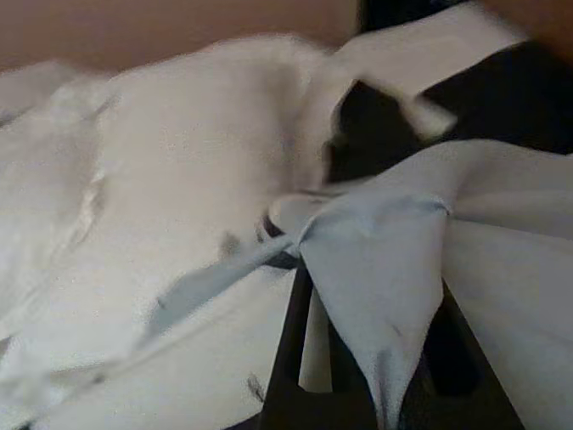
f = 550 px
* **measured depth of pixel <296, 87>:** 1.219 meters
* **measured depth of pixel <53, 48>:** 2.141 meters
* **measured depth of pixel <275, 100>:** 1.081 meters
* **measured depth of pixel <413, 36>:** 1.352 meters
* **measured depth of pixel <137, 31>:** 2.101 meters
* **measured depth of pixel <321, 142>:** 1.120 meters
